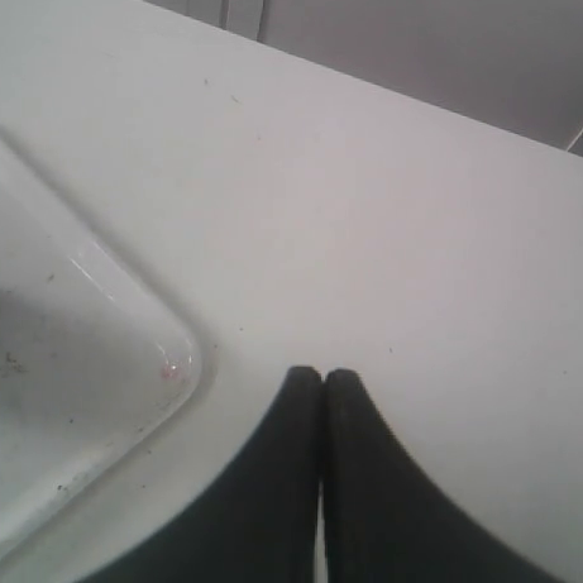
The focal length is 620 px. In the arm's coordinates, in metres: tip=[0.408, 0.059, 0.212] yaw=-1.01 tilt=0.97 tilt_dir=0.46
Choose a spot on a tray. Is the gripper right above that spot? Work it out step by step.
Tray: at (65, 361)
Going straight down, the gripper lands at: (242, 578)
Error right in the image ≈ -0.101 m
Error up in the image ≈ 0.097 m
Image right, in the arm's axes = (cos(yaw), sin(yaw)) = (cos(-1.01), sin(-1.01)) = (0.532, -0.847)
Image up, in the arm's axes = (-sin(yaw), cos(yaw)) = (0.847, 0.532)
Move = error right * image right + error up * image up = -0.101 * (0.532, -0.847) + 0.097 * (0.847, 0.532) = (0.028, 0.137) m
Goal = tip + move = (0.408, 0.059) + (0.028, 0.137) = (0.436, 0.196) m
Distance to move = sqrt(0.028^2 + 0.137^2) = 0.140 m
Lined up (within 0.02 m)? 0.140 >= 0.02, so no
